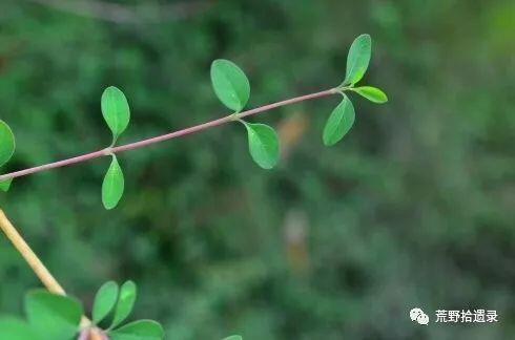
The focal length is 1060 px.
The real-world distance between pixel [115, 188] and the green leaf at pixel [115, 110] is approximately 2.6 cm.
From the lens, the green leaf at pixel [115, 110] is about 34.1 cm away.
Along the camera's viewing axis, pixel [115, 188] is 33.6 cm out.
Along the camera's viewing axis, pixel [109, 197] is 33.4 cm out.
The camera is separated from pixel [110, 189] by 33.5 cm.
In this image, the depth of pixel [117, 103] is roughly 34.0 cm.
